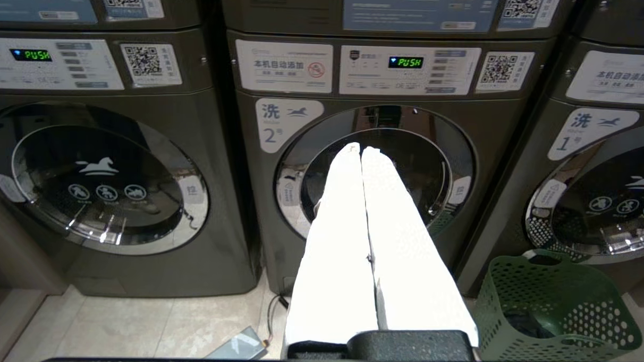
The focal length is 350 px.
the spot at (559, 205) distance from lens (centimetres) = 94.8
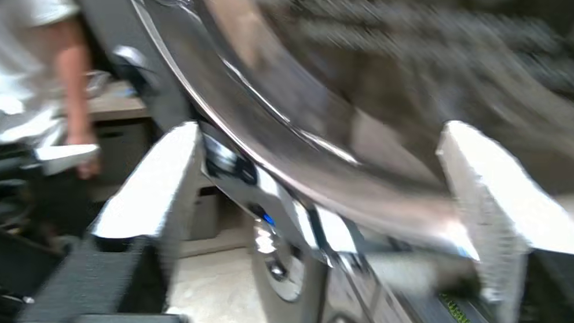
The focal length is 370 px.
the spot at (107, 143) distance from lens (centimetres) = 151.2
